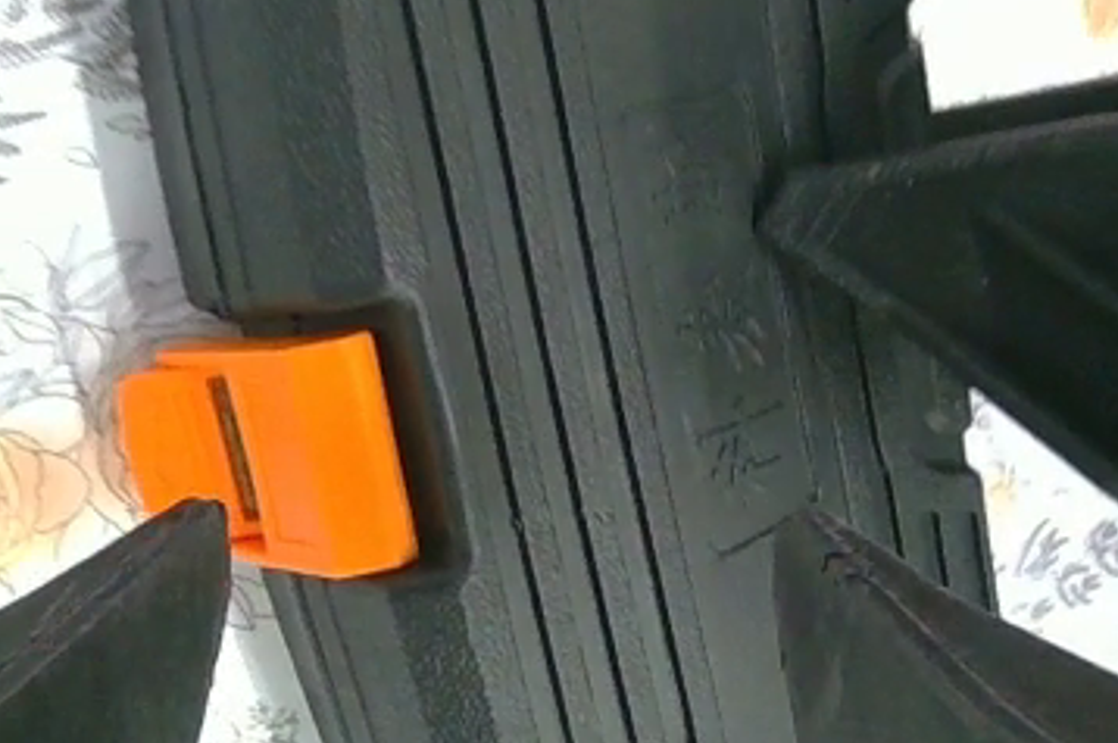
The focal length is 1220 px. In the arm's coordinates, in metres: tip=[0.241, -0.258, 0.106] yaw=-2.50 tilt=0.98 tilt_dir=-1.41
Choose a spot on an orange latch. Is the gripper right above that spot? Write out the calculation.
Orange latch: pixel (257, 426)
Where the gripper would land: (344, 491)
Gap right in the image ≈ -0.008 m
Gap up in the image ≈ 0.010 m
Image right, in the arm's axes = (cos(yaw), sin(yaw)) = (cos(-2.50), sin(-2.50)) = (-0.801, -0.598)
Image up, in the arm's axes = (-sin(yaw), cos(yaw)) = (0.598, -0.801)
Move = gap right × image right + gap up × image up = -0.008 × (-0.801, -0.598) + 0.010 × (0.598, -0.801) = (0.012, -0.003) m
New position = tip + move = (0.241, -0.258) + (0.012, -0.003) = (0.253, -0.261) m
Distance to move = √(0.012² + (-0.003)²) = 0.012 m
Lined up (within 0.02 m)? 0.012 < 0.02, so yes
